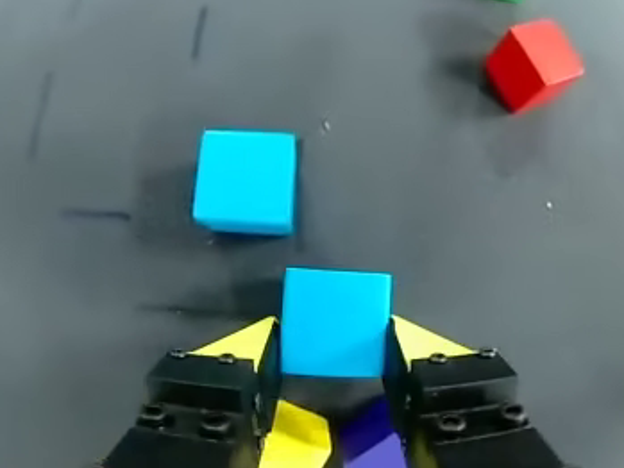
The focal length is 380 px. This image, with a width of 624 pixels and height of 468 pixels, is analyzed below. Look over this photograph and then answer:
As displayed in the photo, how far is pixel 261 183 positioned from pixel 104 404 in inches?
4.67

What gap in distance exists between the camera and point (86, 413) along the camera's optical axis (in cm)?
13.1

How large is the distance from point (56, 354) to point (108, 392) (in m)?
0.03

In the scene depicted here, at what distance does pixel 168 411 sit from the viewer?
70mm

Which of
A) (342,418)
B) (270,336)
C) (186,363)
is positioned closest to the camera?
(186,363)

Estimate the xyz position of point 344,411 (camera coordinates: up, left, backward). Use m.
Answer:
(-0.070, -0.012, -0.136)

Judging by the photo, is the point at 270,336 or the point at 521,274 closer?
the point at 270,336

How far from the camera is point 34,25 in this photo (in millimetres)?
151

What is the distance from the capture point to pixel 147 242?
141mm

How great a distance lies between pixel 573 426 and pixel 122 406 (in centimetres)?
20.4

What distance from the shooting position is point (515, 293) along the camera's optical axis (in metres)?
0.14

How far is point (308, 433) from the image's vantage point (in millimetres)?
113

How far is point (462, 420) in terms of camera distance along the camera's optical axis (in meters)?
0.06

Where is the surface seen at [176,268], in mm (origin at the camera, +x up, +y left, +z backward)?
(-15, 53, -140)

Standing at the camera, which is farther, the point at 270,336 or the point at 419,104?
the point at 419,104

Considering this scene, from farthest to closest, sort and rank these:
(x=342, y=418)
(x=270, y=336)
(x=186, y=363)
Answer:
(x=342, y=418) > (x=270, y=336) > (x=186, y=363)

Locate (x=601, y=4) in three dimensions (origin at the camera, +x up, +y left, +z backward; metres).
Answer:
(0.149, -0.199, -0.163)

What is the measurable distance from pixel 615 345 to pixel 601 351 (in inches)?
0.45

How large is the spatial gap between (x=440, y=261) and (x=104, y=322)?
0.455ft

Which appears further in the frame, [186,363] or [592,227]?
[592,227]

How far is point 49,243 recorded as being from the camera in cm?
13.9

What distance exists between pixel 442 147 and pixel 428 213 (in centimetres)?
2.9

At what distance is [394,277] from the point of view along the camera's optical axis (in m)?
0.14
